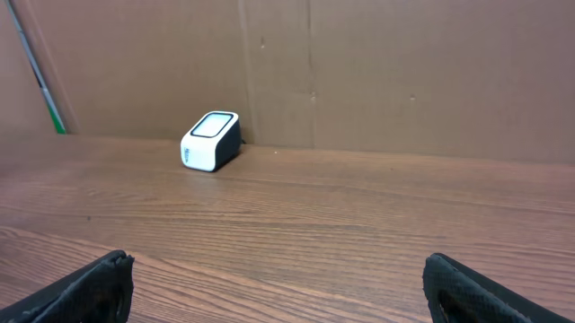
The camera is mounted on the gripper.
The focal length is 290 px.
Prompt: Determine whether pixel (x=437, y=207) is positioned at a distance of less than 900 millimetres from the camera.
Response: Yes

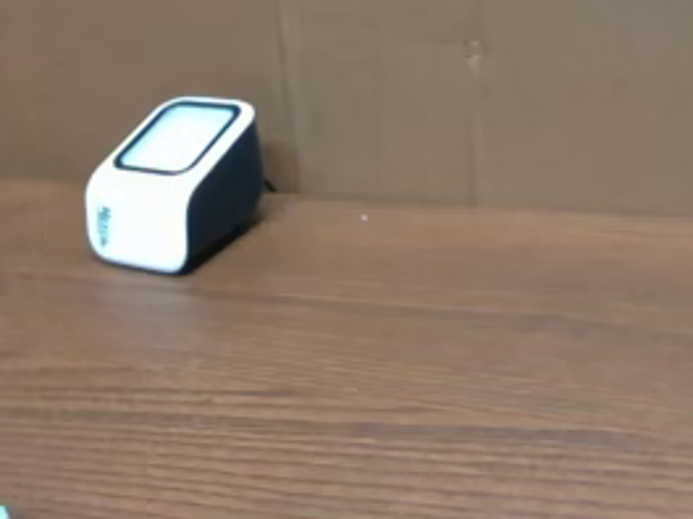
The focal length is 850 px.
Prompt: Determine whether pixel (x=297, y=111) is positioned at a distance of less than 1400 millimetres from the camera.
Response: Yes

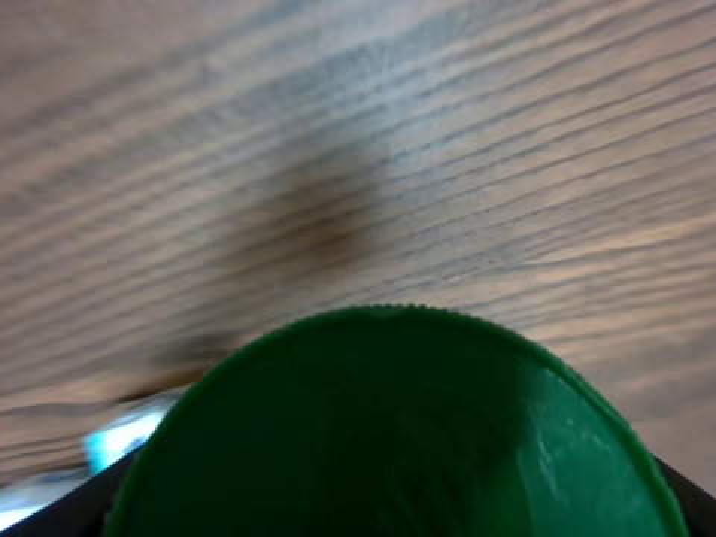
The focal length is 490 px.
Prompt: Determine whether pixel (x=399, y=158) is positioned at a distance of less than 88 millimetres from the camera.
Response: No

